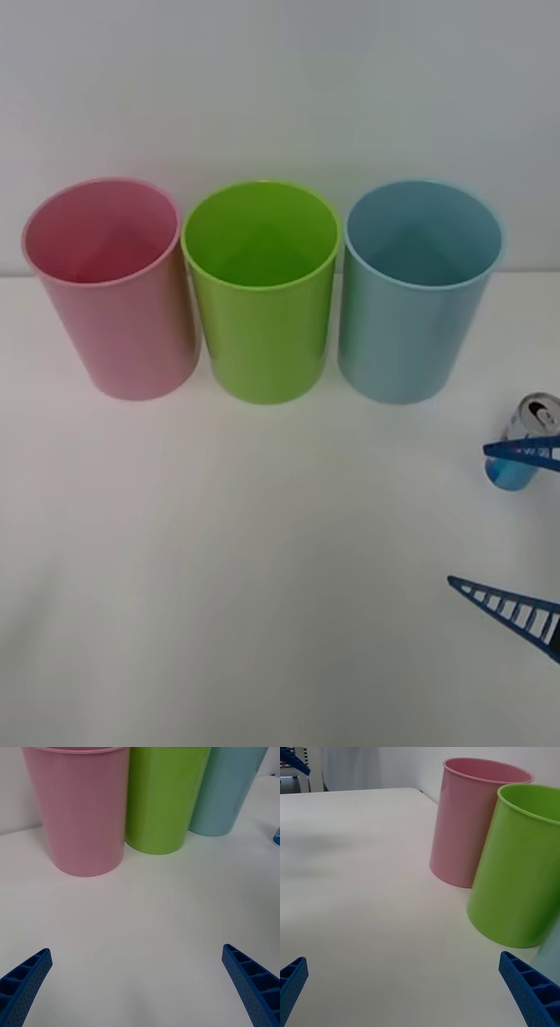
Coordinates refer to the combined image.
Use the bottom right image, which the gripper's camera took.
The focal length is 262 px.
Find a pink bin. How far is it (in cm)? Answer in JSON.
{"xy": [470, 824], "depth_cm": 46.6}
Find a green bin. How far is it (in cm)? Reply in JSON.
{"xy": [521, 866], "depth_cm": 34.7}
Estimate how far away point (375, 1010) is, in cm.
33.1
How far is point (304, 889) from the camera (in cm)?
50.2
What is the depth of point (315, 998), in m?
0.336
